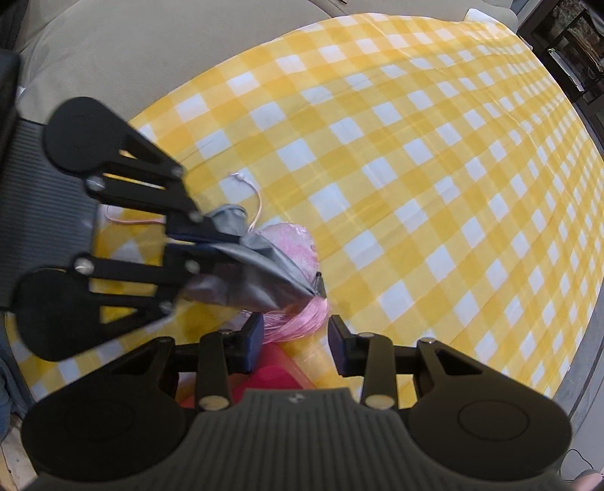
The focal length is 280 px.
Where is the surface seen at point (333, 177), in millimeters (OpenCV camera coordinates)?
(34, -72, 259)

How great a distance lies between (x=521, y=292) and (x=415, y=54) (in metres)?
0.357

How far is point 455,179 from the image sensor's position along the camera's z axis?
0.902 ft

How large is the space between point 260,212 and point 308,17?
1.126 feet

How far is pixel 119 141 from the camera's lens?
11.6 cm

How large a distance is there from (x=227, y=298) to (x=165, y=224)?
7.5cm

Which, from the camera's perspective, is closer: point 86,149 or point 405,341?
point 86,149

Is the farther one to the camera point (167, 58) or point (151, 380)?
point (167, 58)

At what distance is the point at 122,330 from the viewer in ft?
0.377

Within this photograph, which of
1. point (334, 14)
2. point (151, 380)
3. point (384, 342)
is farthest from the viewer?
point (334, 14)

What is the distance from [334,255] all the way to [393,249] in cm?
5.7

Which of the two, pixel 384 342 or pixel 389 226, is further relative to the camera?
pixel 389 226

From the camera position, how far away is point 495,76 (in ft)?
1.100

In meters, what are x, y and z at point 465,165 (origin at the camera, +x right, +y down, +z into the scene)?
(0.198, -0.105, 0.281)

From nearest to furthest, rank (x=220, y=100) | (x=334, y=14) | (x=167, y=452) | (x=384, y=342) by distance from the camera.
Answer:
(x=167, y=452), (x=384, y=342), (x=220, y=100), (x=334, y=14)

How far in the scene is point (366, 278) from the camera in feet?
0.799

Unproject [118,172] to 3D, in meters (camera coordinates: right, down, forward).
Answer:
(-0.092, -0.042, 0.120)

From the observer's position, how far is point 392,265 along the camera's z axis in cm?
24.8

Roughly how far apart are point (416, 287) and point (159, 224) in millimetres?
243

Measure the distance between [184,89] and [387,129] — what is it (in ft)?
0.753

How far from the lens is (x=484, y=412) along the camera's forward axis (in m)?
0.046

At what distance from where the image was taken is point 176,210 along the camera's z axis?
147 millimetres

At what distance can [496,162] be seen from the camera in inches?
11.41
